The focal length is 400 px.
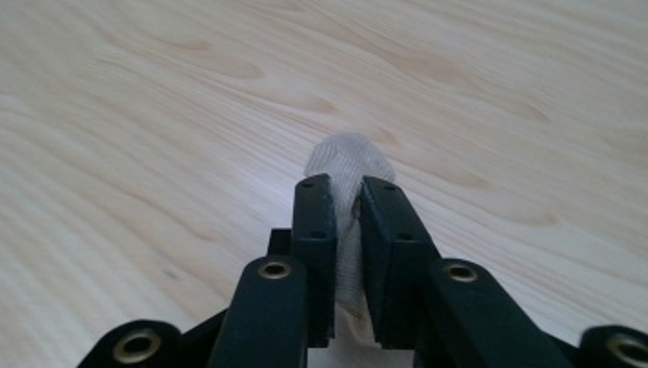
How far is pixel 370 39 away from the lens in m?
0.245

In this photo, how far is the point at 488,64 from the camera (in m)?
0.233

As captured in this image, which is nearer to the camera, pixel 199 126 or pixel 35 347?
pixel 35 347

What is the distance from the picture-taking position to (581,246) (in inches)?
6.74

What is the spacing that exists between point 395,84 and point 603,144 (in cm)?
10.8

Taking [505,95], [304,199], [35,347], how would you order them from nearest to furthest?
1. [304,199]
2. [35,347]
3. [505,95]

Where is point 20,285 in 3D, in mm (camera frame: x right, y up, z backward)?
(-126, -42, -158)

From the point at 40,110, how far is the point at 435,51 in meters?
0.226

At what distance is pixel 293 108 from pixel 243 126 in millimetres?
29

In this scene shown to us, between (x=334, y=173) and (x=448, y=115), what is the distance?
12.5cm

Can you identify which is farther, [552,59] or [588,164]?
[552,59]

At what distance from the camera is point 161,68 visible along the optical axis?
0.752ft

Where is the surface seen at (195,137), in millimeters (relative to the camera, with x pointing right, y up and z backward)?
(-66, 24, -201)

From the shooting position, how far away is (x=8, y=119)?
208 mm

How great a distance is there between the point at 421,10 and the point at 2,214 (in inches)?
10.25

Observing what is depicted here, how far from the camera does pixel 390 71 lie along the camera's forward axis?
22.9 centimetres

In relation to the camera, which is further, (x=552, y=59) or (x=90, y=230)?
(x=552, y=59)

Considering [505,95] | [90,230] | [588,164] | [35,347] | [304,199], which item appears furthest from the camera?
[505,95]

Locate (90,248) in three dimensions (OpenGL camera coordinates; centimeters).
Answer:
(-10.2, -2.8, -16.7)

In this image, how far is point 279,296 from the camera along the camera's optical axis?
63mm

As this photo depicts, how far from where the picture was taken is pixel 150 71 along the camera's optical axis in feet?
0.748

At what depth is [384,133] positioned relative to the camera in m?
0.204

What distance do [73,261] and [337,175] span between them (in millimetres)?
129
